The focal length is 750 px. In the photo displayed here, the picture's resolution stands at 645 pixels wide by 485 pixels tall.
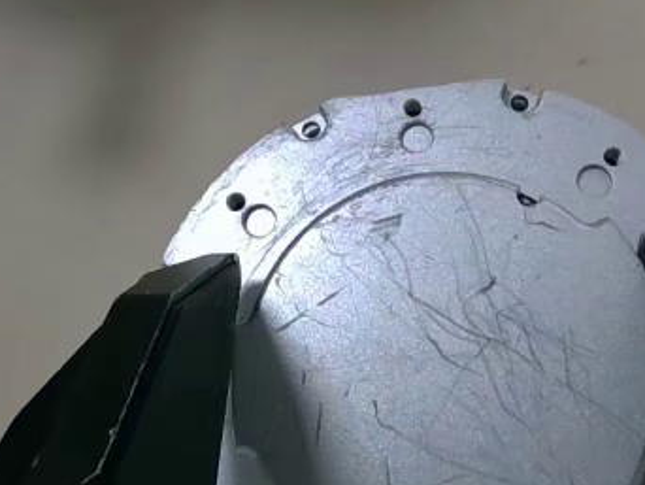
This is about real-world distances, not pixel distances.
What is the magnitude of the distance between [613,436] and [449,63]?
69 mm

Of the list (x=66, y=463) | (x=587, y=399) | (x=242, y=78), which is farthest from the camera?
(x=242, y=78)

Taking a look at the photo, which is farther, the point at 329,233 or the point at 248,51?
the point at 248,51

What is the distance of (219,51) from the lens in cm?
13.6

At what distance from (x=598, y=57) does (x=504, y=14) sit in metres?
0.02

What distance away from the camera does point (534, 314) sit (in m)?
0.09

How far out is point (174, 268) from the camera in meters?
0.10

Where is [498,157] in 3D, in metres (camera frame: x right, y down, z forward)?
(0.024, -0.012, 0.102)

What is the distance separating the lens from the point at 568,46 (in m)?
0.13

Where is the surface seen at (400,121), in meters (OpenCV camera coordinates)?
(0.011, -0.018, 0.106)

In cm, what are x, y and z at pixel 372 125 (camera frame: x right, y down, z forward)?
(0.7, -1.7, 10.7)

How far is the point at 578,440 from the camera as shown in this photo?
94 millimetres

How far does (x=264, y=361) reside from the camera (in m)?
0.10

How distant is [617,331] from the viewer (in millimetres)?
94

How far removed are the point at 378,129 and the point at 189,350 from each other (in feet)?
0.14

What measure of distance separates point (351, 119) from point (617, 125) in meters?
0.04

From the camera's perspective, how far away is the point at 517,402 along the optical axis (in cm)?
9.4

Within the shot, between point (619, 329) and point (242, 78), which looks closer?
point (619, 329)

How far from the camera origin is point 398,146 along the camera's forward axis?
105mm

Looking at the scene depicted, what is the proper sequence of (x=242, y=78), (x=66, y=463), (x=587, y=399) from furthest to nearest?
(x=242, y=78) → (x=587, y=399) → (x=66, y=463)

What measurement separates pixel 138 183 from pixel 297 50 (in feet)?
0.12

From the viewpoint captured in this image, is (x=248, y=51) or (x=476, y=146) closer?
(x=476, y=146)
